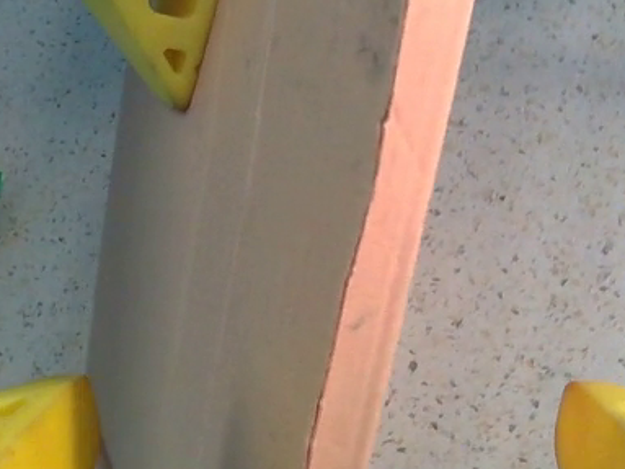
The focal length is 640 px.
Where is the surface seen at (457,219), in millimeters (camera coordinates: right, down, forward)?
(60, -6, 262)

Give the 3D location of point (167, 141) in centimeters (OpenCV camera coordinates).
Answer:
(-3.5, -2.3, 15.2)

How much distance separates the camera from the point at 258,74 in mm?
106

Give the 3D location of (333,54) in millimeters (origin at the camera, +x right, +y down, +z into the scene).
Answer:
(3, -24, 84)

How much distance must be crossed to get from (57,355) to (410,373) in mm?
154

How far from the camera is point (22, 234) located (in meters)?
0.304

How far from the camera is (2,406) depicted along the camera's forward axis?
0.083 m

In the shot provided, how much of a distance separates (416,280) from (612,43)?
0.134 metres

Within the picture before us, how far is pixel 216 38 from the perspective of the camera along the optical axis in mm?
126

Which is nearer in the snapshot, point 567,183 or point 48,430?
point 48,430

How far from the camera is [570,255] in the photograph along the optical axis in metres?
0.249

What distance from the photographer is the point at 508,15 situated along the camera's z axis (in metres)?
0.280

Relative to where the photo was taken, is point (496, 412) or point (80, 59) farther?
point (80, 59)

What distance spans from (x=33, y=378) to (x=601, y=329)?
237mm

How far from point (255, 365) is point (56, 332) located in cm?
21.7

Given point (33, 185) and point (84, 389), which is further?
point (33, 185)

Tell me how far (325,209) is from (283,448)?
0.033 metres

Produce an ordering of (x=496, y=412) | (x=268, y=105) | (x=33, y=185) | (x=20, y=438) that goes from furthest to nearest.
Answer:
(x=33, y=185) → (x=496, y=412) → (x=268, y=105) → (x=20, y=438)

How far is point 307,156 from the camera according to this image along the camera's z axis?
0.089 metres

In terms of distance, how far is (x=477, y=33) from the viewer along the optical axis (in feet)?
0.920

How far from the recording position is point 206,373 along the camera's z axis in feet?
0.380

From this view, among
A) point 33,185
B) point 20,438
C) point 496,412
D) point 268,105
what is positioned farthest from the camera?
point 33,185

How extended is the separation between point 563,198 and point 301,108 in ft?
0.635
